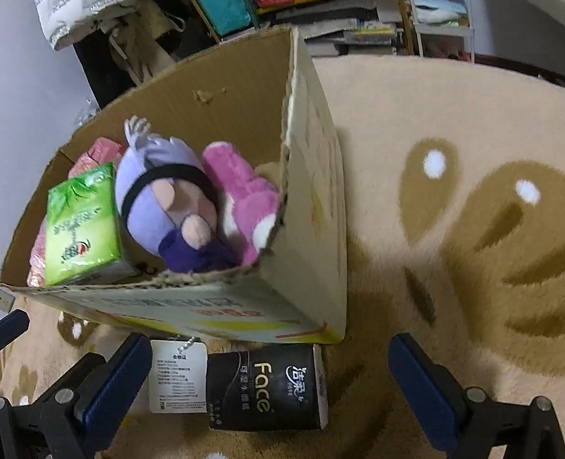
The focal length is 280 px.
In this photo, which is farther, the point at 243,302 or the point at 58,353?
the point at 58,353

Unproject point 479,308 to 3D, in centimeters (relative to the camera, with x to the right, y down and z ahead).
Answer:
(10.9, 4.0, 12.3)

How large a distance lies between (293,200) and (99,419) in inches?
3.30

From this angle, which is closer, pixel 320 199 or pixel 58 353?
pixel 320 199

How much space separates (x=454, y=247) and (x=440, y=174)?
59mm

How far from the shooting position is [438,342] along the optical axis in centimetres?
12.3

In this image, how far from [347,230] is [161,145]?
0.122 metres

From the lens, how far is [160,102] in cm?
17.2

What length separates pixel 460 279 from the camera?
0.136 meters

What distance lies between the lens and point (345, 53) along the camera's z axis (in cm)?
84.9

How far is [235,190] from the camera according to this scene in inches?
5.81

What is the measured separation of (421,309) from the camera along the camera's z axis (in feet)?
0.447

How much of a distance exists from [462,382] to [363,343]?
6.0cm

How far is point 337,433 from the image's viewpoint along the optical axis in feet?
0.380

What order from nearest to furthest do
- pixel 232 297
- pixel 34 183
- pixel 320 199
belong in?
pixel 232 297
pixel 320 199
pixel 34 183

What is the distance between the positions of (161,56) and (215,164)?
1.036 m

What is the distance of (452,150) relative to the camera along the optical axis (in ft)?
0.602

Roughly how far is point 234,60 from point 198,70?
25mm

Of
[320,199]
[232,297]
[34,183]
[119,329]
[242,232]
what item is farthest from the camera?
[34,183]

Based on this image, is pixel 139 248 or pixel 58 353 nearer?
pixel 139 248

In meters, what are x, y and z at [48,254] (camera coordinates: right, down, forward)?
(-0.130, 0.011, 0.117)

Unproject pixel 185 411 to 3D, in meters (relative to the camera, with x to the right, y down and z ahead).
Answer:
(-0.054, 0.102, 0.127)

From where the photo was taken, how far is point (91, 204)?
5.21 inches
